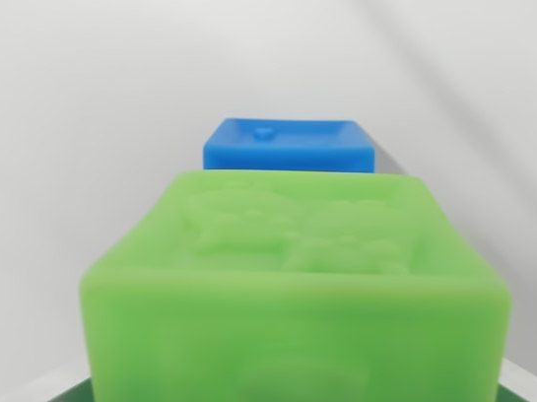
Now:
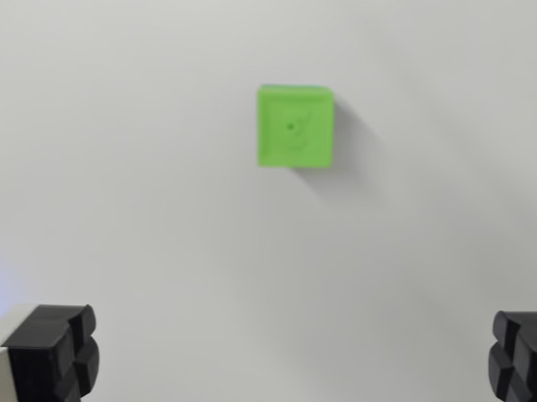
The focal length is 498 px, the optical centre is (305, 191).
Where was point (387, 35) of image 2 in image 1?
[515, 8]
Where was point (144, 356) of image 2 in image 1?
out of view
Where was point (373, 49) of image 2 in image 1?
[481, 41]
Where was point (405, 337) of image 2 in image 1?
out of view
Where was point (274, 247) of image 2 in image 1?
out of view
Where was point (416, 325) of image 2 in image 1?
out of view
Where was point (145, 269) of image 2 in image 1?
out of view
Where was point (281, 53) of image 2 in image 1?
[268, 51]
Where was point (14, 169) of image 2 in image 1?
out of view
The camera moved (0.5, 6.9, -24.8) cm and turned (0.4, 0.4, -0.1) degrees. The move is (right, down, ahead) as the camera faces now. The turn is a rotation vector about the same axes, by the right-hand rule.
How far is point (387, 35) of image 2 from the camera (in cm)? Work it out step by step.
Same point in image 1: (515, 8)
Lens distortion: small
With the camera's turn undone = (515, 8) rotated by (-0.4, -0.4, 0.1) degrees = (511, 13)
Disparity in x = 511 − 387 = 124 px
Pixels from centre = 511 − 305 = 206 px
Depth = (focal length × move right − pixels from centre × move ahead) ÷ disparity = (498 × 0.5 − 206 × (-24.8)) ÷ 124 = (249 − (-5108.8)) ÷ 124 = 5357.8 ÷ 124 = 43.2 cm
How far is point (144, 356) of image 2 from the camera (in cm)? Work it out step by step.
Same point in image 1: out of view, so can't triangulate
Depth ≈ 52.1 cm
